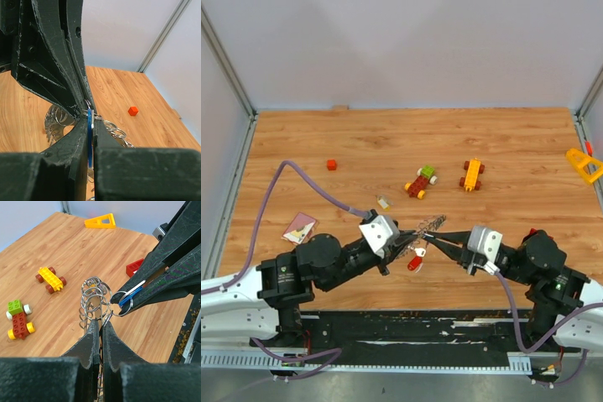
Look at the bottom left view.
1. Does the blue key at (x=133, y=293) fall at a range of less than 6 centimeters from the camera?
no
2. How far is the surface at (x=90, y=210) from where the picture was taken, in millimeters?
842 millimeters
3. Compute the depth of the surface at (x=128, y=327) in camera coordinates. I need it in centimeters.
46.3 centimeters
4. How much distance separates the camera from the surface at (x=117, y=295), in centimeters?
13.6 centimeters
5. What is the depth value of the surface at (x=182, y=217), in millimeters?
119 millimeters
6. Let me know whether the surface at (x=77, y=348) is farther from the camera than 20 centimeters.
no
